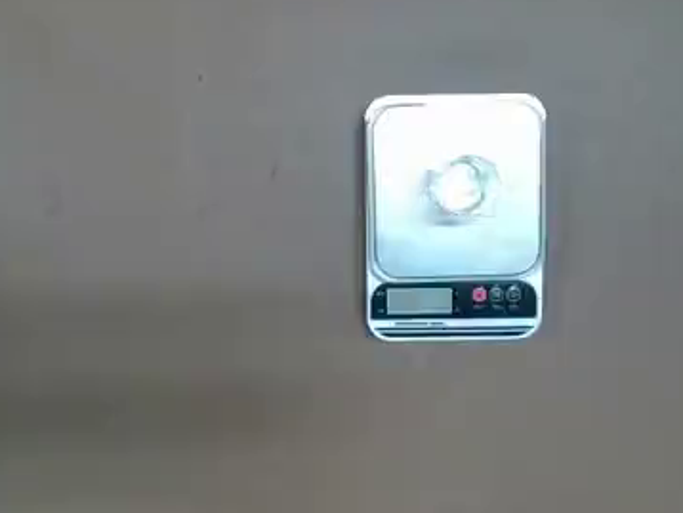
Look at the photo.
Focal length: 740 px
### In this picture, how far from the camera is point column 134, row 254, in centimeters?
63.6

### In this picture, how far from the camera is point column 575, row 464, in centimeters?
66.0

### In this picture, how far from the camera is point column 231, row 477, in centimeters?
65.6

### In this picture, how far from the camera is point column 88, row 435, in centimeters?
65.0

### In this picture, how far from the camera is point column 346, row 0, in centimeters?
61.7

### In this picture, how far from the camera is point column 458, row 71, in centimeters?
62.5

